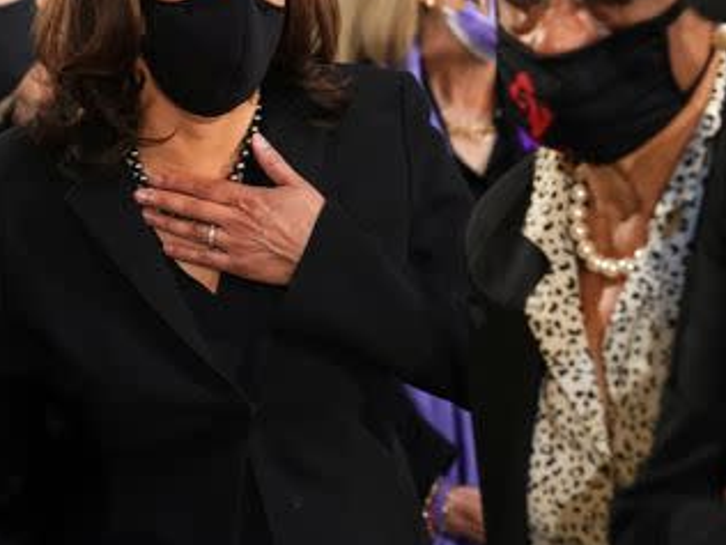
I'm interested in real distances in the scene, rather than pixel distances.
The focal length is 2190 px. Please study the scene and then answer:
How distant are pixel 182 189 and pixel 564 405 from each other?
687mm

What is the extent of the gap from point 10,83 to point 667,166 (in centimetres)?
187

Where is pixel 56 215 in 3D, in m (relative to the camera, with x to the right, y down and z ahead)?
(-0.37, -0.07, 2.65)

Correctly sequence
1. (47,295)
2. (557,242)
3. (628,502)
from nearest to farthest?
(628,502)
(557,242)
(47,295)

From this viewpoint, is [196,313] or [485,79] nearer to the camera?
[196,313]

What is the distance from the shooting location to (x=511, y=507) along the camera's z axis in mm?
2169

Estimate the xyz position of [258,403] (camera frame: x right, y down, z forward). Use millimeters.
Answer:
(-124, 156, 2609)

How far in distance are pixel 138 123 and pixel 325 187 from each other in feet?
0.80

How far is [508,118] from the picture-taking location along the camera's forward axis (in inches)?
147

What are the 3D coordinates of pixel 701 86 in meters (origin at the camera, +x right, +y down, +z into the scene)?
(0.32, -0.18, 2.13)

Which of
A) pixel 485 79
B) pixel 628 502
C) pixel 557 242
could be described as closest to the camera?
pixel 628 502

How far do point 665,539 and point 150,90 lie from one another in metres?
1.13

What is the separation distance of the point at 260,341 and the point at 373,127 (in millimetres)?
344

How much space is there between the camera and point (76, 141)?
106 inches

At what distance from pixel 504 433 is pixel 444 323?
0.48 metres

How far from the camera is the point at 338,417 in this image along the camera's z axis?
268 centimetres

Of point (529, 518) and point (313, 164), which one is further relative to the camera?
point (313, 164)

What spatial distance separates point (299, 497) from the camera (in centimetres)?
260

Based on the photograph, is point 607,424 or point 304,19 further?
point 304,19

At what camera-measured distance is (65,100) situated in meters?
2.70

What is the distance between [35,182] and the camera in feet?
8.78

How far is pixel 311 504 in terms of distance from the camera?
2.61 metres

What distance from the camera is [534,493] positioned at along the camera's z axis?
2.14m
